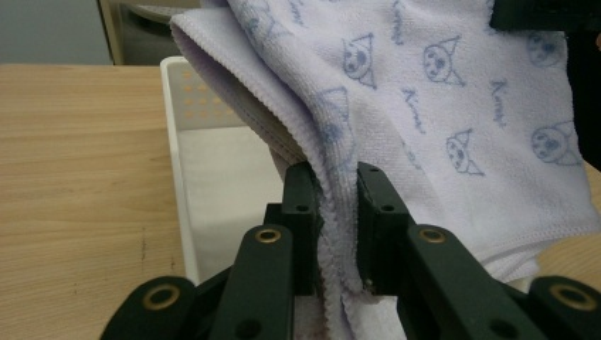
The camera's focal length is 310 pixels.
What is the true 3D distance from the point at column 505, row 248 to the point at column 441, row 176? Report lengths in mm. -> 47
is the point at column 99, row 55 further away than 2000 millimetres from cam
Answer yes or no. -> No.
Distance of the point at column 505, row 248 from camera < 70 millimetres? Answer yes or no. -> No.
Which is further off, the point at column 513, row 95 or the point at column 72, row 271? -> point at column 72, row 271
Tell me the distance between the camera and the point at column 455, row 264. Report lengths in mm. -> 62
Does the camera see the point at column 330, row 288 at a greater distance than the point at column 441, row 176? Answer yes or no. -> No.
